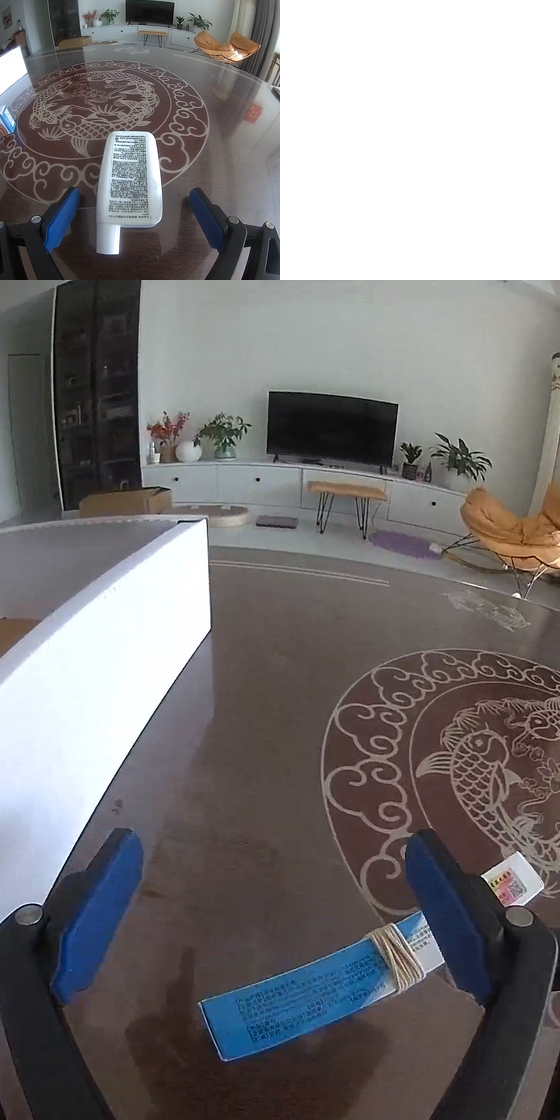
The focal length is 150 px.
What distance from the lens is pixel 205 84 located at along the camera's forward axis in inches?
10.26

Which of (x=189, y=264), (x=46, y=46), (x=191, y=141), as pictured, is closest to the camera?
(x=189, y=264)

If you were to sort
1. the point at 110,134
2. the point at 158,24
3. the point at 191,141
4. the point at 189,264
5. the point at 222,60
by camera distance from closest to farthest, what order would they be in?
1. the point at 189,264
2. the point at 110,134
3. the point at 191,141
4. the point at 222,60
5. the point at 158,24

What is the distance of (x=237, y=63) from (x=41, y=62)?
9.068 feet

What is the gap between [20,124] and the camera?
169 millimetres

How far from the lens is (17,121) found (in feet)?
0.57

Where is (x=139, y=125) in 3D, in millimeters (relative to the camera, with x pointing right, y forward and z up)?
(-1, 169, 17)

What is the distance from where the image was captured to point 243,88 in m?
0.28

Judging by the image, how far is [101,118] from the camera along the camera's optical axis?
6.90 inches

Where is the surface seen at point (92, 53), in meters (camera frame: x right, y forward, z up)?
(-0.139, 0.373, 0.265)

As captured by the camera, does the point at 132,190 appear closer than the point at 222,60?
Yes

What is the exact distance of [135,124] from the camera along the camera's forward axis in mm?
171

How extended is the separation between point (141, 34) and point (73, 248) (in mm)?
2883

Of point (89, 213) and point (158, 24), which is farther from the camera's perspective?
point (158, 24)

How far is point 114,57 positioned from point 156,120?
0.870 feet

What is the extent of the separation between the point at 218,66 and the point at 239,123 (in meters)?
0.28

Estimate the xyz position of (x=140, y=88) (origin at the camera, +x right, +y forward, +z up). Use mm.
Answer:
(2, 226, 83)

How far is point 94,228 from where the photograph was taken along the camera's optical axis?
0.10 metres

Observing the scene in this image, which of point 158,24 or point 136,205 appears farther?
point 158,24

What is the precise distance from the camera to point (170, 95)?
21.7 centimetres

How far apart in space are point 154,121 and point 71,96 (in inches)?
5.51

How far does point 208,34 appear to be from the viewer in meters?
1.49
